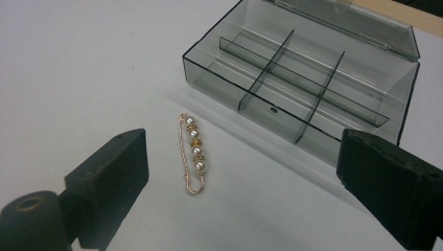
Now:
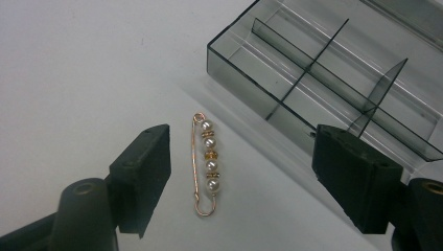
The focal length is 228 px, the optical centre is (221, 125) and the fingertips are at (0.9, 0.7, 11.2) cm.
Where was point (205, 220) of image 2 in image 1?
[195, 197]
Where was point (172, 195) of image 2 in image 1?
[165, 179]
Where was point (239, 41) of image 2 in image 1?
[211, 56]
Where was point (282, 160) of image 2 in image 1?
[257, 142]
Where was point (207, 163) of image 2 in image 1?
[193, 150]
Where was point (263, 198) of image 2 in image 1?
[244, 173]
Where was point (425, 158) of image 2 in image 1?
[376, 125]
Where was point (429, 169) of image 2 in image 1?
[381, 133]
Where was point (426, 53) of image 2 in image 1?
[356, 46]
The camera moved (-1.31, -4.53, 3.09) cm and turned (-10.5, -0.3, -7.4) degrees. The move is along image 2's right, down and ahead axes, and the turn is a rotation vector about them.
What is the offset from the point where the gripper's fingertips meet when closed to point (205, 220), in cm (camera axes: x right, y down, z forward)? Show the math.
Same point in image 1: (195, 197)
Lens distortion: small
With the camera's turn undone = (195, 197) rotated by (10.5, 0.3, 7.4) degrees = (191, 150)
Shift in y = 150 - 220 = -70 px
Pixels from centre = 150 - 125 = 25 px
Depth = (focal length * move down - pixels from centre * move ahead) / shift = (228 * (-4.53) - 25 * 3.09) / (-70) = (-1032.84 - 77.25) / (-70) = -1110.09 / (-70) = 15.9 cm
Right of the camera = (x - centre x) * depth / focal length = (205 - 221) * 15.9 / 228 = -1.1 cm
Down from the camera = (y - centre y) * depth / focal length = (220 - 125) * 15.9 / 228 = 6.6 cm
From the fingertips = (right, down, depth) - fingertips = (-1.1, 6.6, 15.9) - (0.9, 0.7, 11.2) = (-2.0, 5.9, 4.7) cm
Between the fingers? no
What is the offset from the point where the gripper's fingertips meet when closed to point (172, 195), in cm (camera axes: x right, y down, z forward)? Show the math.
Same point in image 1: (165, 179)
Lens distortion: small
With the camera's turn undone = (165, 179) rotated by (10.5, 0.3, 7.4) degrees = (164, 129)
Shift in y = 129 - 195 = -66 px
Pixels from centre = 129 - 125 = 4 px
Depth = (focal length * move down - pixels from centre * move ahead) / shift = (228 * (-4.53) - 4 * 3.09) / (-66) = (-1032.84 - 12.36) / (-66) = -1045.2 / (-66) = 15.8 cm
Right of the camera = (x - centre x) * depth / focal length = (172 - 221) * 15.8 / 228 = -3.4 cm
Down from the camera = (y - centre y) * depth / focal length = (195 - 125) * 15.8 / 228 = 4.9 cm
From the fingertips = (right, down, depth) - fingertips = (-3.4, 4.9, 15.8) - (0.9, 0.7, 11.2) = (-4.3, 4.2, 4.6) cm
Between the fingers? no
